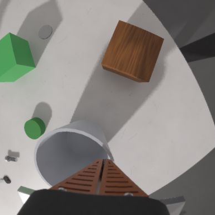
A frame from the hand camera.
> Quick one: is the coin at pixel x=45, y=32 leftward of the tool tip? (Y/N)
Y.
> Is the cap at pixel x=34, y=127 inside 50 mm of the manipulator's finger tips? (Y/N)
N.
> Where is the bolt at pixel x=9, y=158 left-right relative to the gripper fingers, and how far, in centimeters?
Left by 19.2 cm.
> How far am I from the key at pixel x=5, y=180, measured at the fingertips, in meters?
~0.278 m.
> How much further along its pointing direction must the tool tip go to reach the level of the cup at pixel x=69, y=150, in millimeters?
~66 mm.
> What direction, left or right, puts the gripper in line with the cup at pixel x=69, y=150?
Left.
